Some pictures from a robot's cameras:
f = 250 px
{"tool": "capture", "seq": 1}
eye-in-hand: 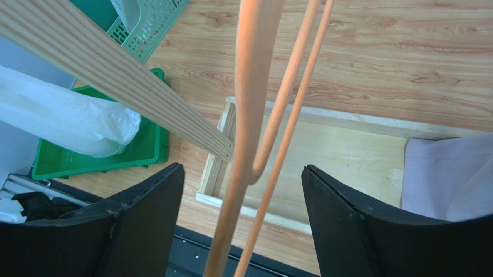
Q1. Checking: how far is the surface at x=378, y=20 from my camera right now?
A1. ~57.2 cm

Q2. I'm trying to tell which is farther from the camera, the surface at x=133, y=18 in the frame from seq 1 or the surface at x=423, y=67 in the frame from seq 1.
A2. The surface at x=133, y=18 in the frame from seq 1

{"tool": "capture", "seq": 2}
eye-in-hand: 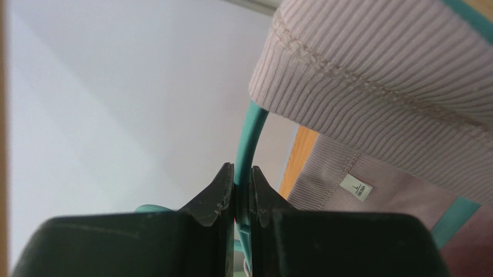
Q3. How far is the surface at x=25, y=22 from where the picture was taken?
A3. ~53.2 cm

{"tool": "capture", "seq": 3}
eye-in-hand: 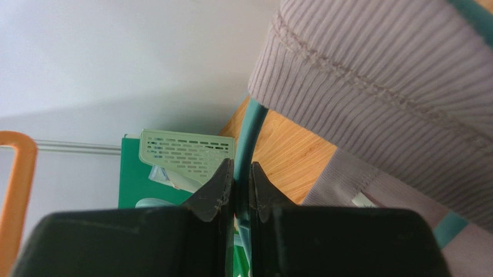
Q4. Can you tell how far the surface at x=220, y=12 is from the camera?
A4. ~49.2 cm

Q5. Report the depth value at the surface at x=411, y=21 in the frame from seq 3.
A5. ~6.6 cm

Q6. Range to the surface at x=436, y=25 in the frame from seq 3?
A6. ~6.5 cm

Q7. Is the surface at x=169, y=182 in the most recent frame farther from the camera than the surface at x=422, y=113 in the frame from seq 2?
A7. Yes

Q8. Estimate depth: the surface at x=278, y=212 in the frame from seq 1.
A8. ~50.3 cm

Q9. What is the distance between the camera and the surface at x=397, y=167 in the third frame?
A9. ~9.4 cm

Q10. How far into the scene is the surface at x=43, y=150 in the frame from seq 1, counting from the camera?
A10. ~66.0 cm

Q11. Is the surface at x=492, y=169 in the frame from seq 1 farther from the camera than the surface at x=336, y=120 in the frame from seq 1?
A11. No

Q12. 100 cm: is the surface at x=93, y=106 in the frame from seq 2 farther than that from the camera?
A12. No

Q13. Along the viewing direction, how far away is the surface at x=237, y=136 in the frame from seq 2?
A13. ~78.1 cm

